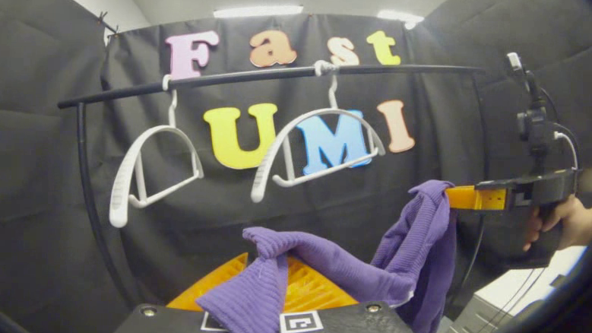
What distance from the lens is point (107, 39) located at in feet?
2.81

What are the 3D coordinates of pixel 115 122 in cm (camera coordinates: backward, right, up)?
(-86.3, -81.0, 20.1)

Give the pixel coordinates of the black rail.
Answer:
(262,75)

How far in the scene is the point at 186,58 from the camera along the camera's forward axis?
968 mm

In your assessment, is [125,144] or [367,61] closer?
[125,144]

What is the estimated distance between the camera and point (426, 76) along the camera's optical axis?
1.02 meters

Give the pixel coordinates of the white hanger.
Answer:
(311, 151)

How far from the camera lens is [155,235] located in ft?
2.93

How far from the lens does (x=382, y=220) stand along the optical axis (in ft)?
3.74

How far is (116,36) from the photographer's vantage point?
866 mm

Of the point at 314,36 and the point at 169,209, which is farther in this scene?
the point at 314,36

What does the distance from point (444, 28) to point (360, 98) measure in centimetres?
78.2

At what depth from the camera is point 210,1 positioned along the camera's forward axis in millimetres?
2040

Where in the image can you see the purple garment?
(346, 265)

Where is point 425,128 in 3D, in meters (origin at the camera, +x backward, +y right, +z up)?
(-1.164, 0.702, 0.194)

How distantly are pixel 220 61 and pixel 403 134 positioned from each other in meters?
1.04

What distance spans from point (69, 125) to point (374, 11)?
132.82 inches

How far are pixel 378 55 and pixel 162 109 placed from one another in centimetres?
115.7

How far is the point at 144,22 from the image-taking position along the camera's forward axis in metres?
1.89

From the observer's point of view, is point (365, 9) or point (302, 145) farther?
point (365, 9)
